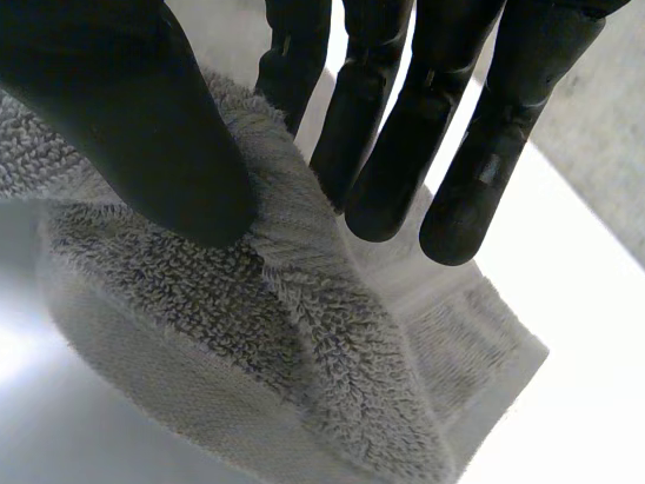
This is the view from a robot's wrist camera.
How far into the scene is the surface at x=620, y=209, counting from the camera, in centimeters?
53.4

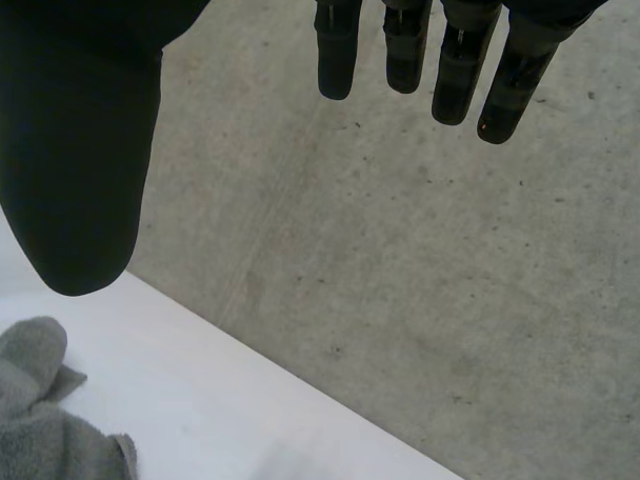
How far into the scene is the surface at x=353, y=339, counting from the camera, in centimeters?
68.9

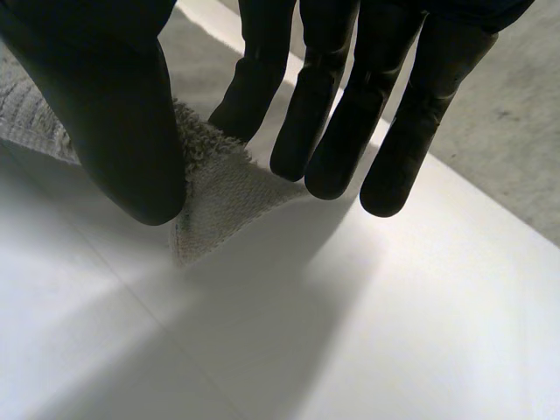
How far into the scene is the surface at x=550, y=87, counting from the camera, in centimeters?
46.8

